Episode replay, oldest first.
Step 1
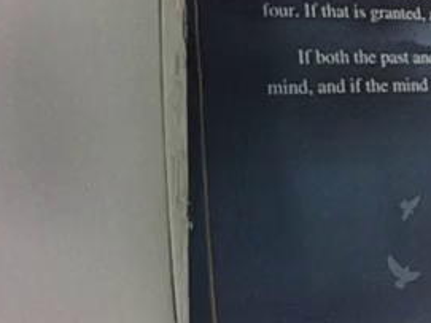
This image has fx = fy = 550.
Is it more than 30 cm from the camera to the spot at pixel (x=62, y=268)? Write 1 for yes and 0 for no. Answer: 0
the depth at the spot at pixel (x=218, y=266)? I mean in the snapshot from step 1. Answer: about 11.2 cm
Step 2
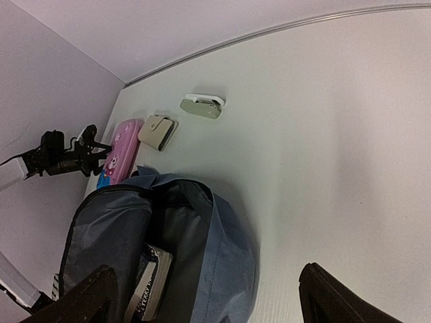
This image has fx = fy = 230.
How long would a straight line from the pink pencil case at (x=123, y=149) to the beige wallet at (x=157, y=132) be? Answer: about 11.0 cm
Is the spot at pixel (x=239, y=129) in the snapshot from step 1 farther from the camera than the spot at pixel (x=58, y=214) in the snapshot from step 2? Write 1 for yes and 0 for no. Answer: 0
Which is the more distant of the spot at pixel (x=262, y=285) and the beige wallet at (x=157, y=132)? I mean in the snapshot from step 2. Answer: the beige wallet at (x=157, y=132)
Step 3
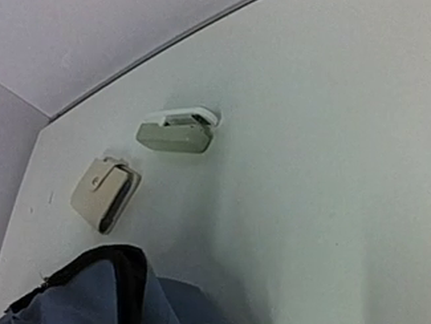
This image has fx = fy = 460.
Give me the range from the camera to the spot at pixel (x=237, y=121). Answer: about 45.6 cm
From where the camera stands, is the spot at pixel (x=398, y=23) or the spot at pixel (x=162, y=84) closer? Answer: the spot at pixel (x=398, y=23)
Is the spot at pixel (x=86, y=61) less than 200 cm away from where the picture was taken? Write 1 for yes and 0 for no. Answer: 1
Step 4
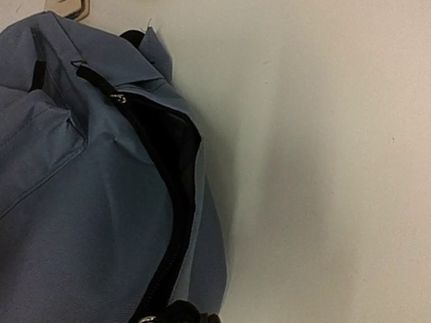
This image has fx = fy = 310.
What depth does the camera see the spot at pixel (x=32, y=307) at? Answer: about 17.4 cm
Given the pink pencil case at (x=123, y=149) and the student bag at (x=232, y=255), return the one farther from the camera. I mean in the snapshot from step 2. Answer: the pink pencil case
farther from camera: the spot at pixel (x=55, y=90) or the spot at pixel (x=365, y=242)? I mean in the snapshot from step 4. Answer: the spot at pixel (x=55, y=90)
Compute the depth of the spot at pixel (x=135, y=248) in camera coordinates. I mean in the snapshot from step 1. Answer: about 13.1 cm
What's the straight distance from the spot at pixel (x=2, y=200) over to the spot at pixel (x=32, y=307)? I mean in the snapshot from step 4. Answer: about 9.8 cm
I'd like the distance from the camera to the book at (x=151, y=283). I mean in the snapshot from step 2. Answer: about 33.2 cm
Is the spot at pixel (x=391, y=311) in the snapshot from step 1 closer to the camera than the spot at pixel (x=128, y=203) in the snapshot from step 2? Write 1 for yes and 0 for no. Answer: 1
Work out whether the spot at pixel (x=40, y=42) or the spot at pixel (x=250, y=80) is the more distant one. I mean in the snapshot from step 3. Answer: the spot at pixel (x=40, y=42)
